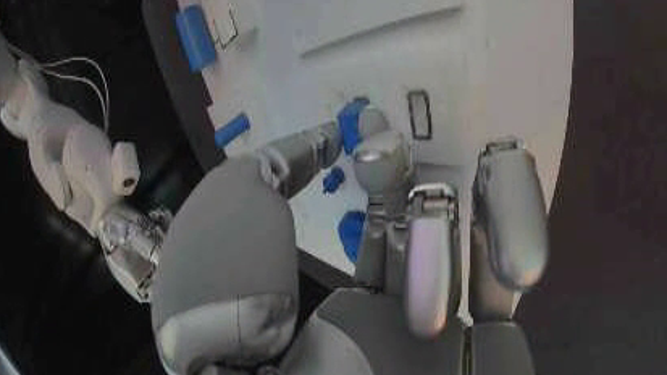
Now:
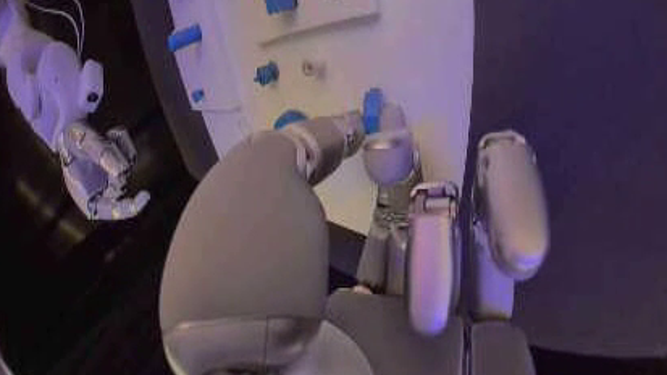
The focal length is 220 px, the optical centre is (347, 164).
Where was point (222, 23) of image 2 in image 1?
[274, 119]
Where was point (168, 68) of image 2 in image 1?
[204, 130]
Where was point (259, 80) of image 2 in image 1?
[328, 192]
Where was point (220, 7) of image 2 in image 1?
[271, 103]
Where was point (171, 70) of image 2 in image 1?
[208, 133]
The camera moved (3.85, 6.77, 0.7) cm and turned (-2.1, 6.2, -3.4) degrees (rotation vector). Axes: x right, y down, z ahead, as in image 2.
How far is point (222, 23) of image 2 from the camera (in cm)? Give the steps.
In image 1: (274, 119)
Lens distortion: too large to triangulate
Depth by eye ~ 18.2 cm
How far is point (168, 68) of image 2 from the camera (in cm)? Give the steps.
In image 1: (204, 130)
Lens distortion: too large to triangulate
Depth by eye ~ 33.4 cm
